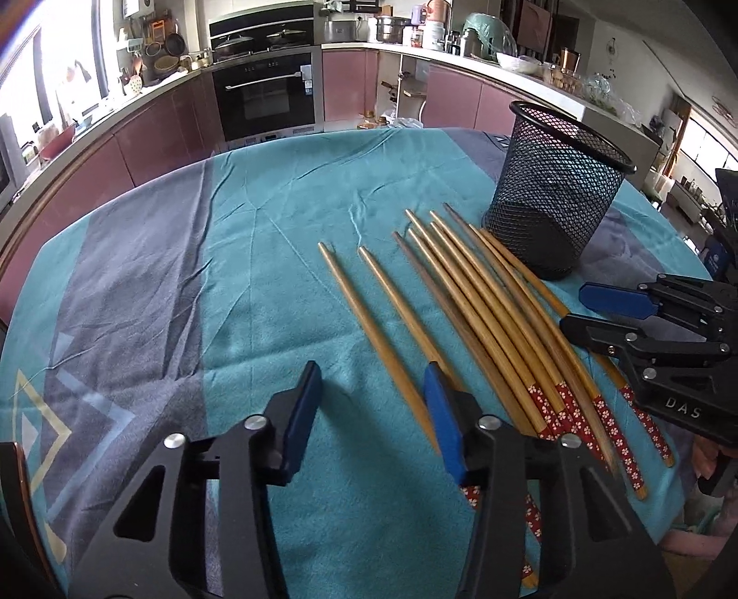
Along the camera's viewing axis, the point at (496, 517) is 4 cm out.
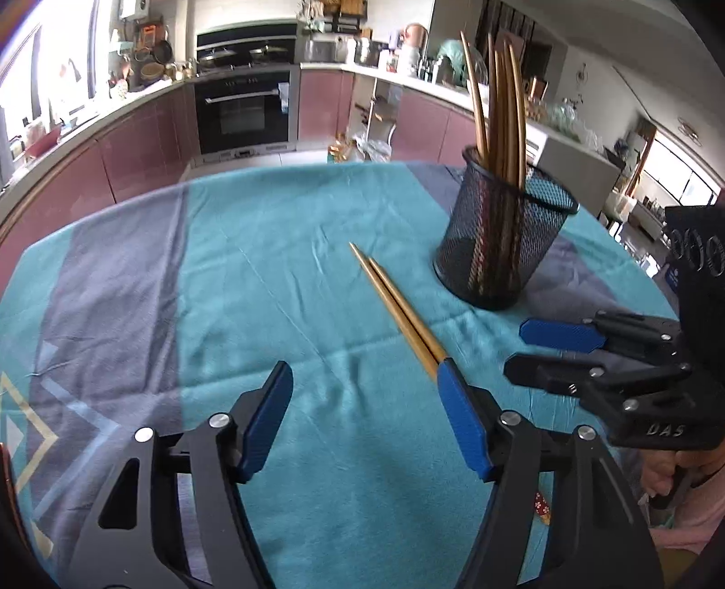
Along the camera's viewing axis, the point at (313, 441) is 12 cm out.
